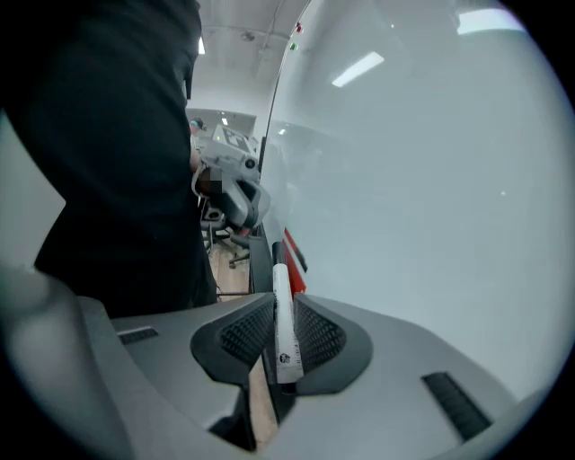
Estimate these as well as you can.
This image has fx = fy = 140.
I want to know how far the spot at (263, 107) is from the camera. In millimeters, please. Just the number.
2688
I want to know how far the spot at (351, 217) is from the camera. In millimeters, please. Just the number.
101
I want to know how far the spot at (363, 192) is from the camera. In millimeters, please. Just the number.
90
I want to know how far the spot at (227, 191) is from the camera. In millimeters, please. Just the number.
148
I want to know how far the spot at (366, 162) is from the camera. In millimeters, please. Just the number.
86
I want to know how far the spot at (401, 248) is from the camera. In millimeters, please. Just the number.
63
